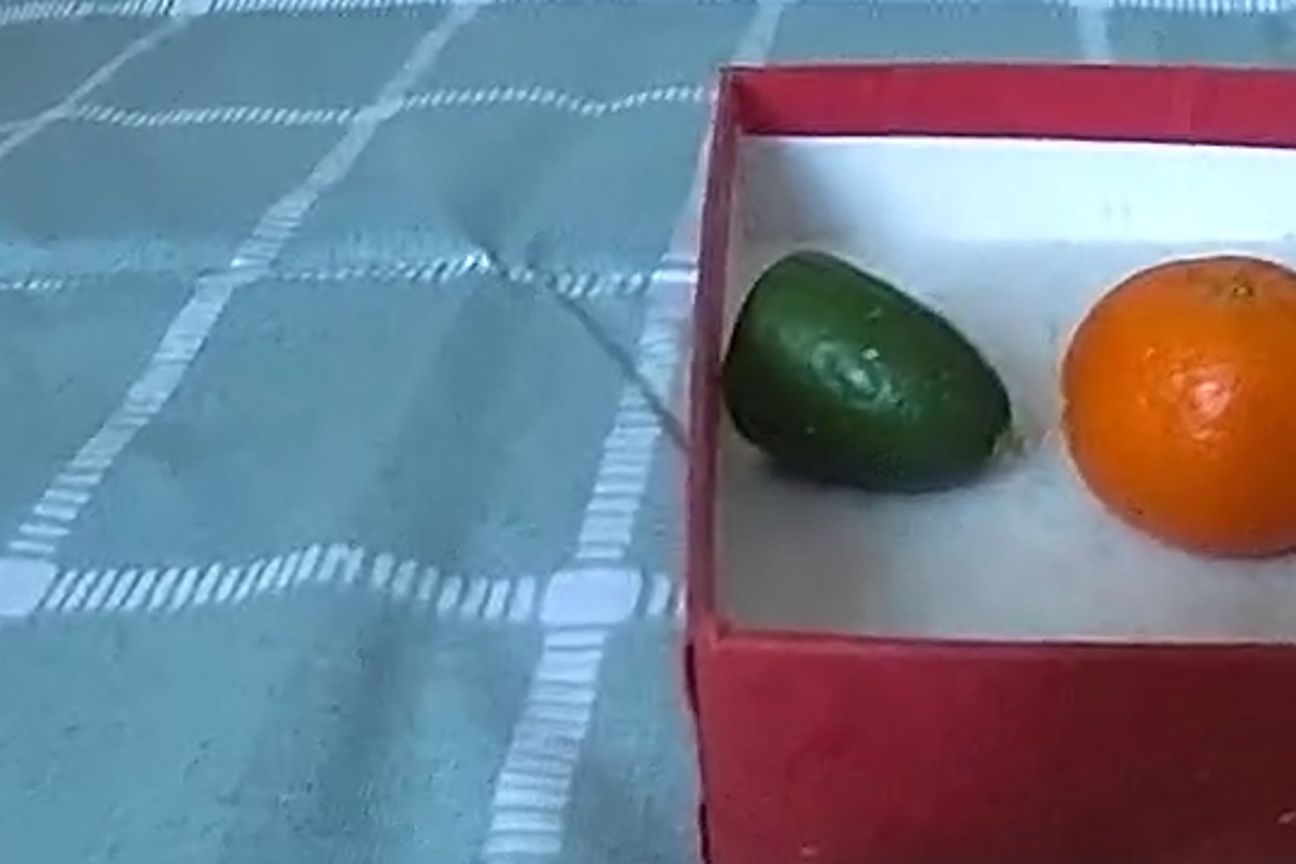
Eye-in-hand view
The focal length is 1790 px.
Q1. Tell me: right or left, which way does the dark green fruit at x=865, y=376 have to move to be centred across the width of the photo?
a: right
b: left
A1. b

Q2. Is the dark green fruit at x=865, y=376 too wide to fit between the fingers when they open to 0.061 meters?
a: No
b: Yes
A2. a

